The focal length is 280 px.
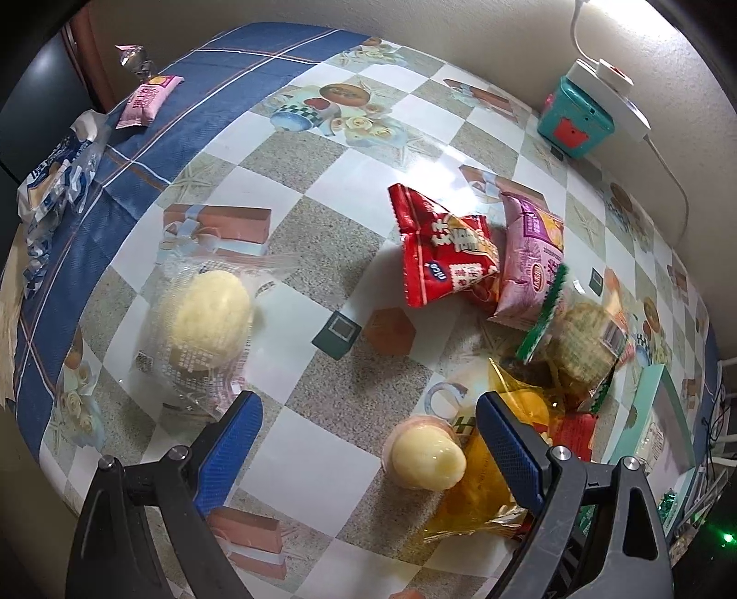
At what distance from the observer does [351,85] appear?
8.64 inches

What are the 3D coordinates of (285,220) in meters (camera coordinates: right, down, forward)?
(-0.054, -0.063, 0.174)

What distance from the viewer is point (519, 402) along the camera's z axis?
0.129 meters

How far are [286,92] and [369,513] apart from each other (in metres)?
0.356

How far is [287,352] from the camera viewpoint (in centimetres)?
15.5

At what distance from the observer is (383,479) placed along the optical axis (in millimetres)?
144

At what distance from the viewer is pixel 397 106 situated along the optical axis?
217mm

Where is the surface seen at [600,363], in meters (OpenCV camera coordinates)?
(0.143, 0.029, 0.128)

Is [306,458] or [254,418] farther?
[306,458]

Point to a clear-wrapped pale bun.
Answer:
[210, 318]

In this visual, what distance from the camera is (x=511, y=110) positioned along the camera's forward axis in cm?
25.1

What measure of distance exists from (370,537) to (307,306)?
148mm

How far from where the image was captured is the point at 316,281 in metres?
0.167

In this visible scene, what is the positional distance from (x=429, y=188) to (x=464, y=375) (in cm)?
13.7

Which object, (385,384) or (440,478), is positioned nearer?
(440,478)

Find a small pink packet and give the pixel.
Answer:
(148, 99)

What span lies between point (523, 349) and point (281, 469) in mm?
159

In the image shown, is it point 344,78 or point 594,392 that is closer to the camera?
point 594,392

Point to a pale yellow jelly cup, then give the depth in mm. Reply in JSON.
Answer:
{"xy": [426, 456], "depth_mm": 120}

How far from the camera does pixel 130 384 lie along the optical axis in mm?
134
